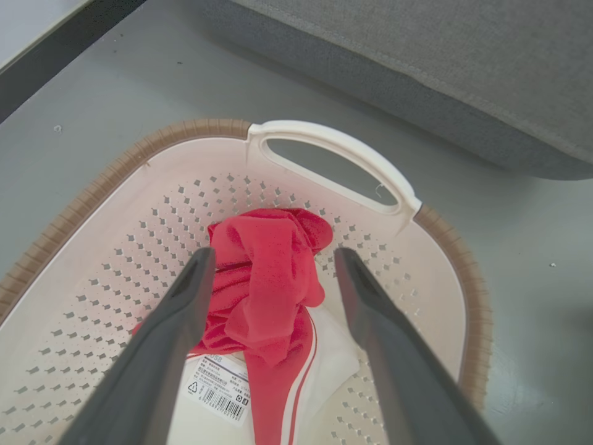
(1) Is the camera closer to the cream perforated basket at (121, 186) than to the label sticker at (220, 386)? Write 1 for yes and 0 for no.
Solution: 1
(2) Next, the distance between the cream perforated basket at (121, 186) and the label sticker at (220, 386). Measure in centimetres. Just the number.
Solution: 17.1
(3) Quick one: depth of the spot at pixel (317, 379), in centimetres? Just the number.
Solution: 24.6
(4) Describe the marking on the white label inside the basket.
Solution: A barcode and small printed text
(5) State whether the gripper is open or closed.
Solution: The gripper is open.
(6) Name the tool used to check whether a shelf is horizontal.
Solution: A spirit level
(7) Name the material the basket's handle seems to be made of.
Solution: White plastic
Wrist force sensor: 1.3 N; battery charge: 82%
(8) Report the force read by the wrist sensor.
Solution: The wrist sensor reads a force of 1.3 N.
